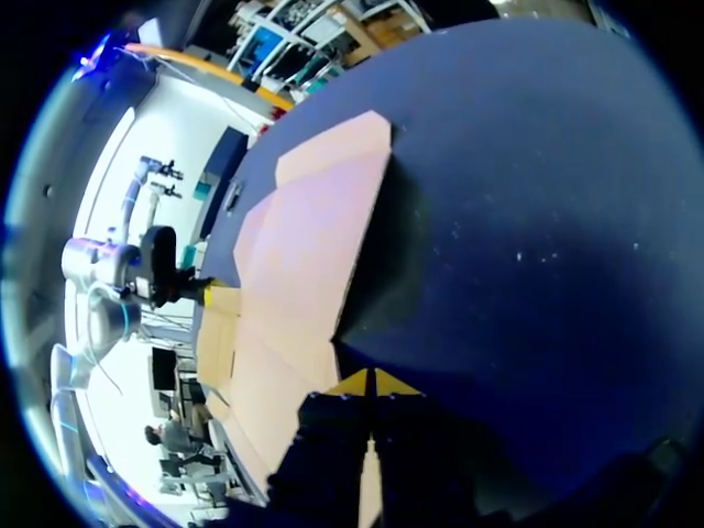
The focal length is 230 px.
viewer distance to the point at <263, 122> = 260.5 cm.
farther of the point at <419, 276> and the point at <360, 100> = The point at <360, 100>.
measured depth of the point at <433, 241> = 11.5 cm.
the point at <208, 140> behind the point at <283, 217> (depth) = 189.0 cm.
spatial distance the point at <419, 276> to the point at <253, 136> = 370.7 cm.
the point at <253, 136> distance from lens = 259.6 cm.
